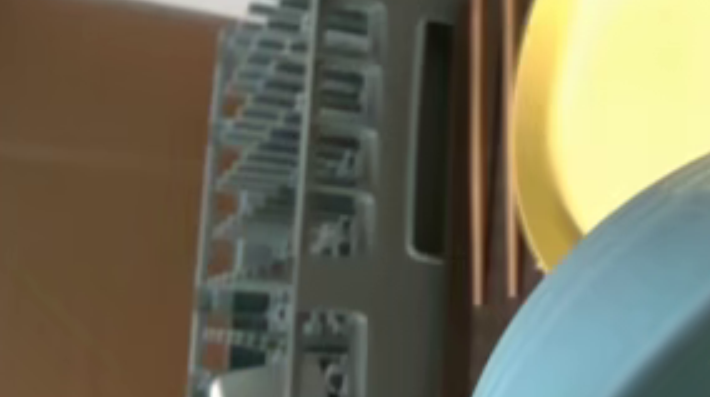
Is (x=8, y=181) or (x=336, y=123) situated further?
(x=8, y=181)

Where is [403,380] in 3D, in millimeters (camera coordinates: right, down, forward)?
(29, 105, 464)

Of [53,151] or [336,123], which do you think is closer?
[336,123]

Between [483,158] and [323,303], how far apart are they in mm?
122

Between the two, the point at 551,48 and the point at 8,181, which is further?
the point at 8,181

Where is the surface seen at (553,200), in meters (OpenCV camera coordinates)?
(0.091, 0.001, 0.364)

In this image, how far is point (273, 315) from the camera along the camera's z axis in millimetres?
867

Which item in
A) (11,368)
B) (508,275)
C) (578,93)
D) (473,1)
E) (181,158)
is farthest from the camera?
(181,158)

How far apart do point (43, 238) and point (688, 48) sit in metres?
0.92

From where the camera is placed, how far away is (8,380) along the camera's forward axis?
1025mm

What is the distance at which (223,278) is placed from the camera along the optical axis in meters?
0.89

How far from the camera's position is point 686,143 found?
0.944 feet

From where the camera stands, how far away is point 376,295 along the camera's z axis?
1.539 ft

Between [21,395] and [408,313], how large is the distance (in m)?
0.73

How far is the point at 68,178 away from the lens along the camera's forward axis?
3.523ft

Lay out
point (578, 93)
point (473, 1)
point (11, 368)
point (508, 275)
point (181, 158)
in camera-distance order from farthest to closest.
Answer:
1. point (181, 158)
2. point (11, 368)
3. point (473, 1)
4. point (508, 275)
5. point (578, 93)

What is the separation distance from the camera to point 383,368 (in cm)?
46.3

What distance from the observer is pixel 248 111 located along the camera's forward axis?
0.77m

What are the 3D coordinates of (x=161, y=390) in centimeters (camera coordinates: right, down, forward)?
(-24.8, 25.1, 107.5)

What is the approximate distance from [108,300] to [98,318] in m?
0.03

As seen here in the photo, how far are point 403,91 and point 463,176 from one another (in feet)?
0.21

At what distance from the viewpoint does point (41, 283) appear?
1.05 m

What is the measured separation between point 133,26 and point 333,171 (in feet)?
2.40
